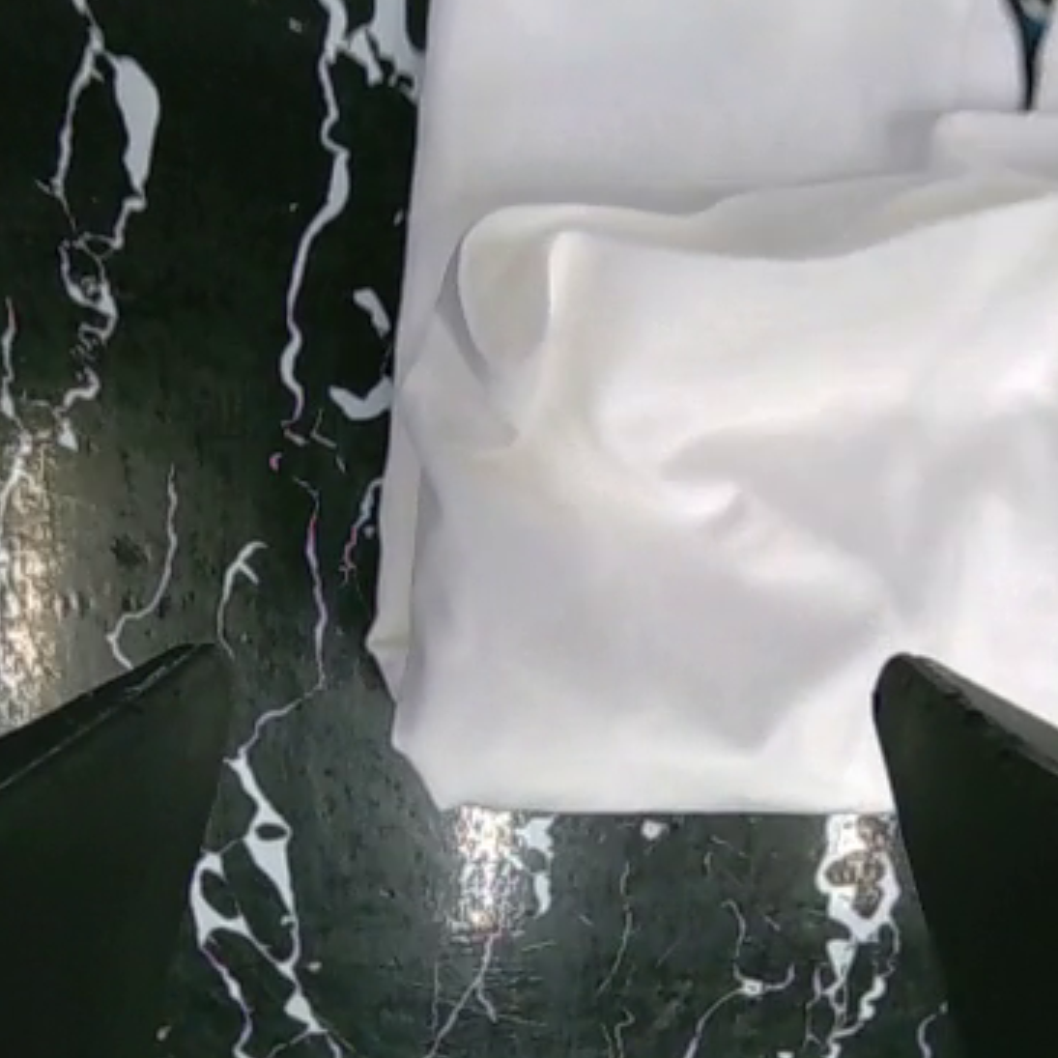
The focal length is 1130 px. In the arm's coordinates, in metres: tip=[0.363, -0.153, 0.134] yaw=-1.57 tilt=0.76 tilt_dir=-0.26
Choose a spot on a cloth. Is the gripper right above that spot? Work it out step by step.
Cloth: at (818, 360)
Spot straight below the gripper: (461, 576)
Offset right in the picture ≈ 0.085 m
Offset up in the picture ≈ 0.045 m
Picture right, in the arm's axes = (cos(yaw), sin(yaw)) = (cos(-1.57), sin(-1.57)) = (0.001, -1.000)
Picture up, in the arm's axes = (-sin(yaw), cos(yaw)) = (1.000, 0.001)
Move = offset right × picture right + offset up × picture up = 0.085 × (0.001, -1.000) + 0.045 × (1.000, 0.001) = (0.045, -0.085) m
Target = tip + move = (0.363, -0.153) + (0.045, -0.085) = (0.408, -0.238) m
Length of the move = √(0.045² + (-0.085)²) = 0.096 m
Lined up (within 0.02 m)? 0.096 ≥ 0.02, so no
